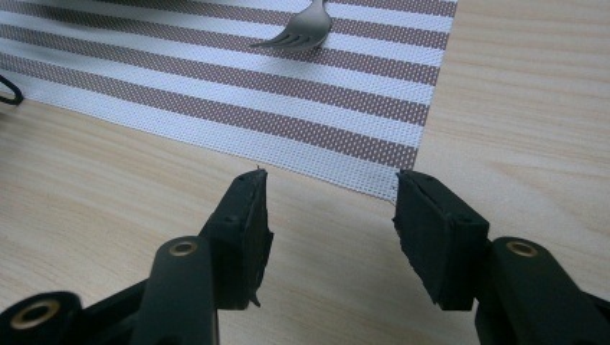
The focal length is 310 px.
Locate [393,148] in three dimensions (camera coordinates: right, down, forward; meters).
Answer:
(0.038, -0.010, 0.134)

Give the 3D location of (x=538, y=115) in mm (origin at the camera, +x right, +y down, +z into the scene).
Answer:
(99, -24, 132)

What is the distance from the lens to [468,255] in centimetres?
6.8

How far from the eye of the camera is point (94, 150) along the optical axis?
0.524ft

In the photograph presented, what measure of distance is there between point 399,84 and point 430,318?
0.101 metres

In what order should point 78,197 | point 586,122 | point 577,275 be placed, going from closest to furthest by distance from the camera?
1. point 577,275
2. point 586,122
3. point 78,197

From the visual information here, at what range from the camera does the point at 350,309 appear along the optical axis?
0.366 ft

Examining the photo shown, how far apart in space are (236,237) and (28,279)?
0.131 meters

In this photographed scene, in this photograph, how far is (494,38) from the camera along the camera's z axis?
0.496 feet

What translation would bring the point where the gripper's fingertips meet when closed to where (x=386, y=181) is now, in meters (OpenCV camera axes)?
(0.025, -0.003, 0.017)

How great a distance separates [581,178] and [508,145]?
0.090 ft

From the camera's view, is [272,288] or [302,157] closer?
[272,288]

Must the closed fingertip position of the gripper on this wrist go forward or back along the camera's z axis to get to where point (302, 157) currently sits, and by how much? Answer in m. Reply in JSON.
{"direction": "forward", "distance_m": 0.027}

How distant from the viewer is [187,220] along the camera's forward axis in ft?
0.445

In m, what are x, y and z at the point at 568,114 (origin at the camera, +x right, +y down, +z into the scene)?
(0.111, -0.024, 0.130)

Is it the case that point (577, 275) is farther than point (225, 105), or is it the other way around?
point (225, 105)

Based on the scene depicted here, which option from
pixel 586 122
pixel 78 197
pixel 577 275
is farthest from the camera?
pixel 78 197

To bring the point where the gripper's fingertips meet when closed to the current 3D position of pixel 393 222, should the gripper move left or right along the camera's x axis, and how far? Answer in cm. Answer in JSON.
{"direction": "right", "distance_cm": 2.5}

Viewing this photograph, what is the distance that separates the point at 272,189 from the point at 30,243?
0.115 meters

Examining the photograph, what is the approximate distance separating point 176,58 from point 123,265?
114 mm

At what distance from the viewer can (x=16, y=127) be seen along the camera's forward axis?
0.175 m

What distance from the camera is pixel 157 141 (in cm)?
15.6

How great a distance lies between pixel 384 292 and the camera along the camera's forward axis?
112mm

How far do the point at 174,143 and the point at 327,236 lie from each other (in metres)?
0.088

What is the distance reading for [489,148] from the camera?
12.9 cm

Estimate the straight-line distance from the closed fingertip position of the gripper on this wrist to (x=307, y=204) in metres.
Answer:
0.021

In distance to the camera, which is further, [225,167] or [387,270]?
[225,167]
